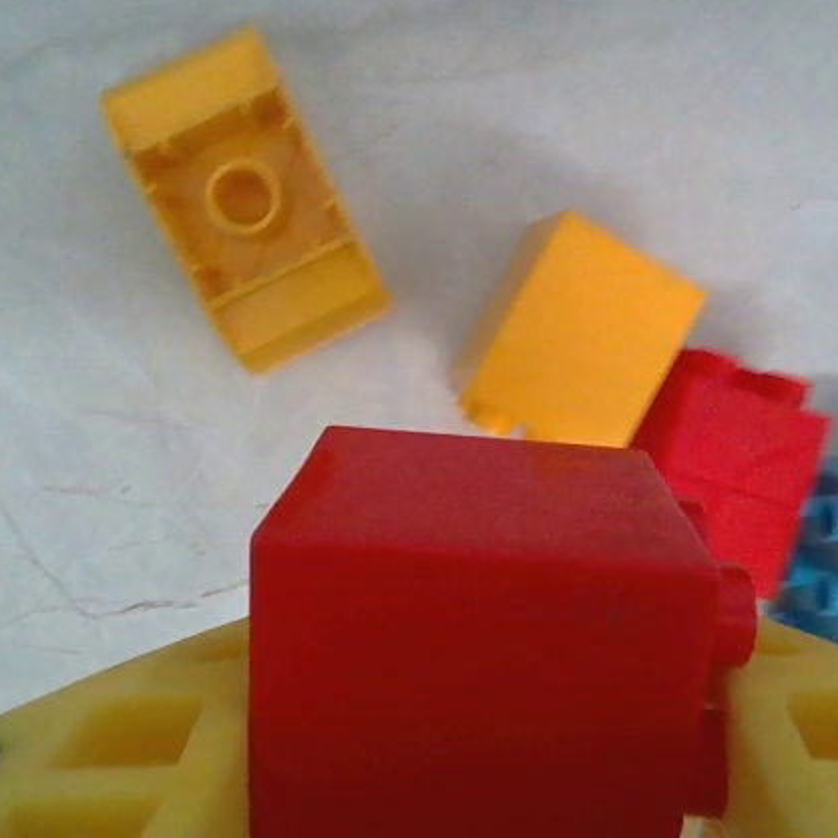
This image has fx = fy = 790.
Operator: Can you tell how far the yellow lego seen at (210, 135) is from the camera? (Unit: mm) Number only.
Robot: 143
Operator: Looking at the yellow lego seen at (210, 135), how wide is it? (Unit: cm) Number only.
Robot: 3
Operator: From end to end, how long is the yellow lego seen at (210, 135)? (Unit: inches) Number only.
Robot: 2
